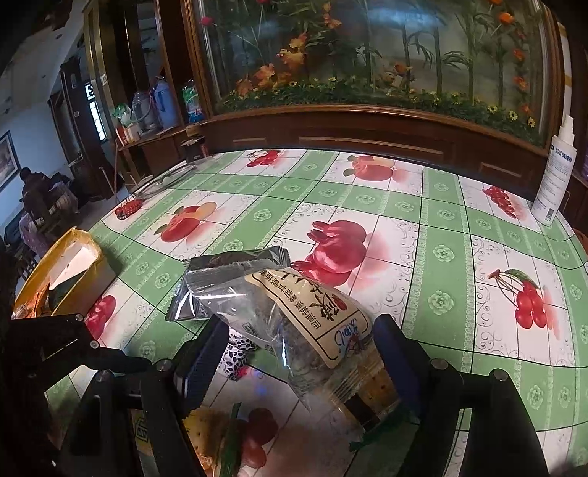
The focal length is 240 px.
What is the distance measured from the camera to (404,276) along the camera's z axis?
180 mm

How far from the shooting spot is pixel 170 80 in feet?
3.526

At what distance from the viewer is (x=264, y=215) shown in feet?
0.898

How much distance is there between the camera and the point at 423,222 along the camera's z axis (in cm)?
22.7

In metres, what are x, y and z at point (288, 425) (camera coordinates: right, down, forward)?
(-0.004, 0.109, 0.106)

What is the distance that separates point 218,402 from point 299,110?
3.609 feet

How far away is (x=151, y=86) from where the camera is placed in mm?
1267

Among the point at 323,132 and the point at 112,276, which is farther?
the point at 323,132

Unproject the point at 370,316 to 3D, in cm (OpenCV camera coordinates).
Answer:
(5.6, 5.6, 15.8)

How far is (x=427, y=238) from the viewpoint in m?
0.208

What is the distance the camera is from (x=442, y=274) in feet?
0.568

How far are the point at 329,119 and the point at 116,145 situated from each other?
1.799 meters

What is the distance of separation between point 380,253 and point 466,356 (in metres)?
0.119

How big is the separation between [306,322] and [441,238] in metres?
0.183

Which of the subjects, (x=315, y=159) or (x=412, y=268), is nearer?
(x=412, y=268)

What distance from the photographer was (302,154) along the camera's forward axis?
397 millimetres

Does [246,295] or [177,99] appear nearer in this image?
[246,295]

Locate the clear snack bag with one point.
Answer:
(294, 328)
